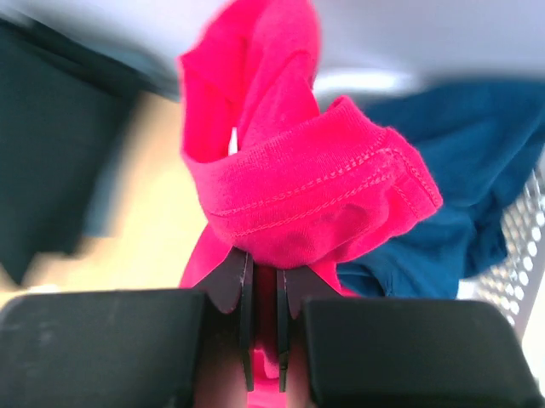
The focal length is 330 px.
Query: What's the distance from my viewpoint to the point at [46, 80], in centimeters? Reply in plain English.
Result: The distance from the camera to the point at [46, 80] is 36.9 cm.
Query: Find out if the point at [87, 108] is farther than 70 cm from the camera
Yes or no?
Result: no
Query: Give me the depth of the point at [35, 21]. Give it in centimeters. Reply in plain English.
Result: From where the picture was taken, the point at [35, 21] is about 40.2 cm away.
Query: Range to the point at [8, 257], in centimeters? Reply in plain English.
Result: Measured from the camera, the point at [8, 257] is 36.9 cm away.
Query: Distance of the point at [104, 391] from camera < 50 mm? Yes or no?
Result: yes
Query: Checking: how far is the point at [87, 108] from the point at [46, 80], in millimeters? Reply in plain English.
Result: The Euclidean distance from the point at [87, 108] to the point at [46, 80] measures 58 mm.
